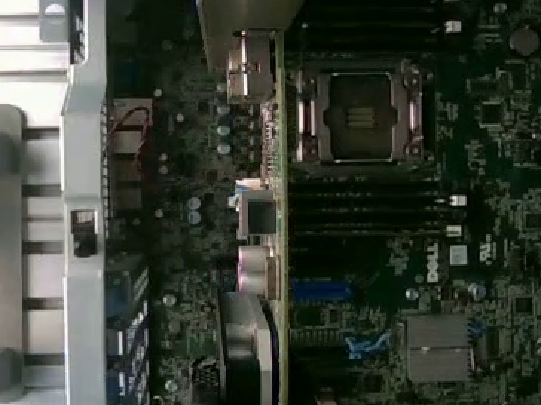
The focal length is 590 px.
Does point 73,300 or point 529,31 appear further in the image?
point 529,31

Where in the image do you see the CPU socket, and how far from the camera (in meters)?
(361, 116), 0.400 meters

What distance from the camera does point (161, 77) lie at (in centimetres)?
38.7

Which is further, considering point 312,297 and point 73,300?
point 312,297

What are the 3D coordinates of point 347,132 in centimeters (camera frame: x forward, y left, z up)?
(39.9, -5.1, 4.7)

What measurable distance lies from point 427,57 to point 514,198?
4.51 inches

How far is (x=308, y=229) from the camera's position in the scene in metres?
0.397

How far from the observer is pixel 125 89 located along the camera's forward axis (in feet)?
1.229

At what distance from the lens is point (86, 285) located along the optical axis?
0.237m

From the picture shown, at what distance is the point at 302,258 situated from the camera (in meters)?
0.398

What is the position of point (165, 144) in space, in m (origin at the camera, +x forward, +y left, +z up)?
(0.386, 0.070, 0.039)

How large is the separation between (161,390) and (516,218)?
27.1cm

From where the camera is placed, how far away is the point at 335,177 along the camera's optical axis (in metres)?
0.399

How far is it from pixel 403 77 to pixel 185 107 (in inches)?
5.82

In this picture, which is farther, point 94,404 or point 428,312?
point 428,312

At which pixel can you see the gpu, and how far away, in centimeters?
[257,340], 13.3 centimeters

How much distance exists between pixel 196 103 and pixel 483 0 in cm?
20.9

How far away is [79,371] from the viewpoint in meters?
0.237

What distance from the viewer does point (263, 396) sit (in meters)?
0.128
